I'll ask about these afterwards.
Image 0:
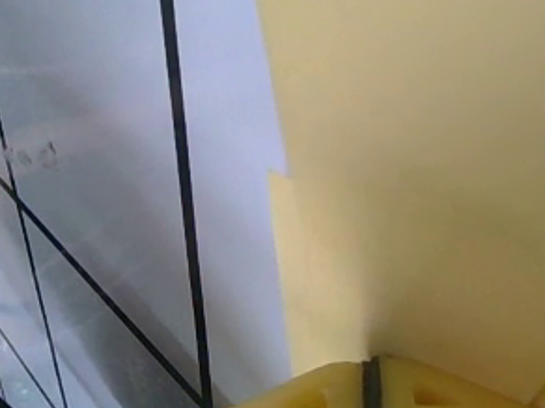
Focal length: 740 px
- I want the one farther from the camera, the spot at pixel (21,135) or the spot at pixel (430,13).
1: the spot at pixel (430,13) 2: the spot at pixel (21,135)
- 2: the spot at pixel (21,135)
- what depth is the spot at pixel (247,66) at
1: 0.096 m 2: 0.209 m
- 1: 0.096 m
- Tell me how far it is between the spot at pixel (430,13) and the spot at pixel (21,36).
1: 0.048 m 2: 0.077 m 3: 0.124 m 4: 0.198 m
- 3: 0.124 m
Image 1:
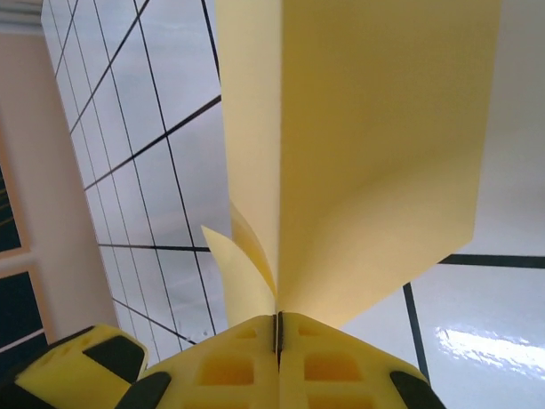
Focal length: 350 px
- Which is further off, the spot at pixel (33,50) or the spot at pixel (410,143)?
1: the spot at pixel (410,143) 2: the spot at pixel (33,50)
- 2: the spot at pixel (33,50)
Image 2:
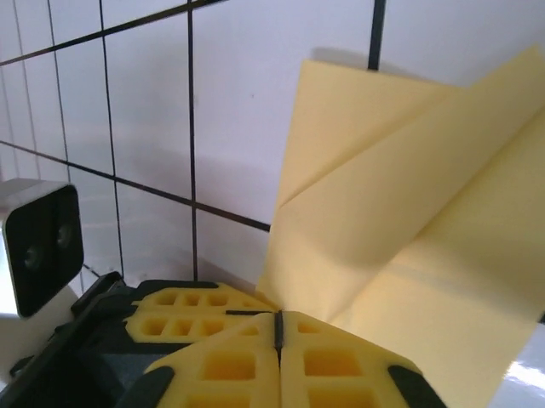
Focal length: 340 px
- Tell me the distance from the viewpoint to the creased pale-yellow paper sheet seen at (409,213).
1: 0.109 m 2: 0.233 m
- 1: 0.109 m
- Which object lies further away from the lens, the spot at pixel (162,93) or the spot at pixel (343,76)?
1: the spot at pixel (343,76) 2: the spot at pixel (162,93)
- 2: the spot at pixel (162,93)
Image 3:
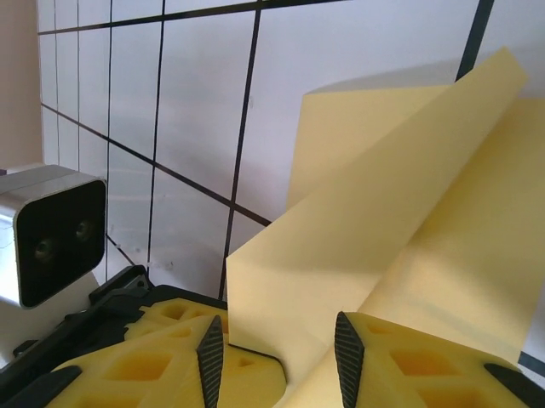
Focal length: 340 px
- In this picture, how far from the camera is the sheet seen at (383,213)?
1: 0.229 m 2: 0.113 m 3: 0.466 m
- 2: 0.113 m
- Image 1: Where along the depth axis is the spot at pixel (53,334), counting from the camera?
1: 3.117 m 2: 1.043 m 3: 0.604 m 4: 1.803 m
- 3: 0.604 m
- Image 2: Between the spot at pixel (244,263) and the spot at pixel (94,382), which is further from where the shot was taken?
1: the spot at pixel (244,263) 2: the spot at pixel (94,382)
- 1: the spot at pixel (244,263)
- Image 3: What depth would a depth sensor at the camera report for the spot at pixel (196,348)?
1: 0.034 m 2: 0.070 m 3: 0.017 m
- 2: 0.070 m
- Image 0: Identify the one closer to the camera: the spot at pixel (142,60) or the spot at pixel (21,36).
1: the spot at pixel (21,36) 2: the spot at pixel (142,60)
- 2: the spot at pixel (142,60)
